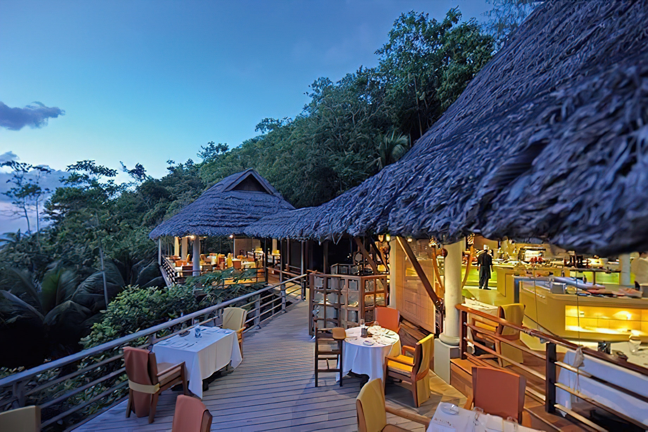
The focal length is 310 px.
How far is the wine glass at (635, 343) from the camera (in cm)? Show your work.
Edge pixels: (634, 335), (634, 353)
Real size ≈ 25.6 cm
Apparent size = 353 - 335 = 18 px
Depth = focal length * real size / apparent size = 310 * 25.6 / 18 = 440.9 cm
